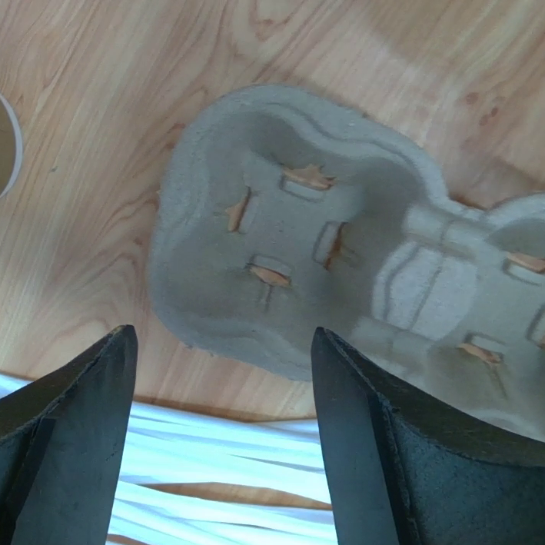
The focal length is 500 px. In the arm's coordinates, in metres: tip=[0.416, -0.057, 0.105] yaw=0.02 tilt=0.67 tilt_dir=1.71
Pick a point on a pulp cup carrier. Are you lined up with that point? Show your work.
Pulp cup carrier: pixel (422, 265)
Going straight down, the gripper lands at: (242, 293)
Error right in the picture ≈ 0.068 m
Error up in the picture ≈ 0.018 m
Picture right, in the arm's axes = (cos(yaw), sin(yaw)) = (cos(0.02), sin(0.02)) = (1.000, 0.020)
Picture up, in the arm's axes = (-sin(yaw), cos(yaw)) = (-0.020, 1.000)
Move = error right × picture right + error up × picture up = 0.068 × (1.000, 0.020) + 0.018 × (-0.020, 1.000) = (0.068, 0.019) m
Target = tip + move = (0.416, -0.057) + (0.068, 0.019) = (0.484, -0.038) m
Distance to move = √(0.068² + 0.019²) = 0.071 m
Lined up (within 0.02 m)? 0.071 ≥ 0.02, so no
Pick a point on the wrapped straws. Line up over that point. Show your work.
Wrapped straws: pixel (214, 450)
Going straight down, the gripper lands at: (242, 293)
Error right in the picture ≈ -0.015 m
Error up in the picture ≈ -0.084 m
Picture right, in the arm's axes = (cos(yaw), sin(yaw)) = (cos(0.02), sin(0.02)) = (1.000, 0.020)
Picture up, in the arm's axes = (-sin(yaw), cos(yaw)) = (-0.020, 1.000)
Move = error right × picture right + error up × picture up = -0.015 × (1.000, 0.020) + (-0.084) × (-0.020, 1.000) = (-0.013, -0.084) m
Target = tip + move = (0.416, -0.057) + (-0.013, -0.084) = (0.403, -0.141) m
Distance to move = √((-0.013)² + (-0.084)²) = 0.085 m
Lined up before the move (within 0.02 m)? 0.085 ≥ 0.02, so no
